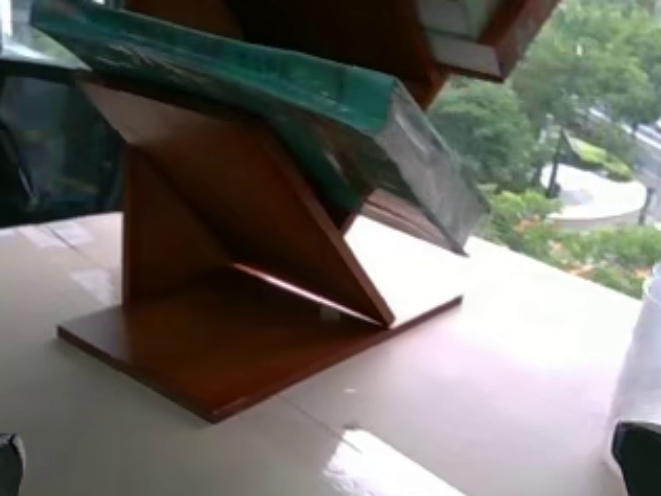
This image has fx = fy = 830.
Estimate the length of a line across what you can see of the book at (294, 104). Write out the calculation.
Real size ≈ 22.3 cm
Edges: (120, 8), (485, 209)
Size in the image = √((485 − 120)² + (209 − 8)²) = 417 px
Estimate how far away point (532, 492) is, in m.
0.411
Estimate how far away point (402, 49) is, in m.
0.424
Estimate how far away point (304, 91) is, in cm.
34.9
